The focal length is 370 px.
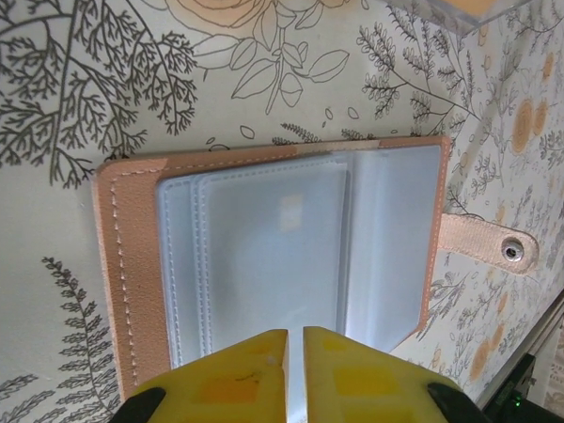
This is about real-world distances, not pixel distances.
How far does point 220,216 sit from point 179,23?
47 mm

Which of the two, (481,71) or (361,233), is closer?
(361,233)

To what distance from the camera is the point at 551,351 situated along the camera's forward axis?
60.1 cm

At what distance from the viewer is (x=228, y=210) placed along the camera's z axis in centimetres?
9.3

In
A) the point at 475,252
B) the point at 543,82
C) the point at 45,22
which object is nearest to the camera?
the point at 45,22

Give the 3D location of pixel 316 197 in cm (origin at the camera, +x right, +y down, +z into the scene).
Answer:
(1.1, -0.4, 11.3)

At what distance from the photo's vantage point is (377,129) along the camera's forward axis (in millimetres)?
145

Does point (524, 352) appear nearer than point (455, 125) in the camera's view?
No

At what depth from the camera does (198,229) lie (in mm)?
89

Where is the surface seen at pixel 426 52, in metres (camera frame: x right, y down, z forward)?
(0.063, -0.070, 0.157)

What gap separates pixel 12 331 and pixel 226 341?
5.0 cm

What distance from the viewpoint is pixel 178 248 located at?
0.289 ft

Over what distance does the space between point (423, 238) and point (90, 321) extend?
5.67 inches

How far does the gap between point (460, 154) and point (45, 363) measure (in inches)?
8.08

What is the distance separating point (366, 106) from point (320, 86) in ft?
0.087

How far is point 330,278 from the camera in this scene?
0.127m

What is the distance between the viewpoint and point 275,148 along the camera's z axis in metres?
0.109

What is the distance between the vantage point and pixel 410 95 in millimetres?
156

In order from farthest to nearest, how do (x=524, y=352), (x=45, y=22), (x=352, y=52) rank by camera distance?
(x=524, y=352), (x=352, y=52), (x=45, y=22)

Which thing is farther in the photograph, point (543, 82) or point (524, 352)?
point (524, 352)

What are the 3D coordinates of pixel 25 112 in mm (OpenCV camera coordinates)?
(-49, -19, 70)

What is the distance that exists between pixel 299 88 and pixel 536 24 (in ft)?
0.734

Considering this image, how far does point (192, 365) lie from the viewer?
0.239 ft
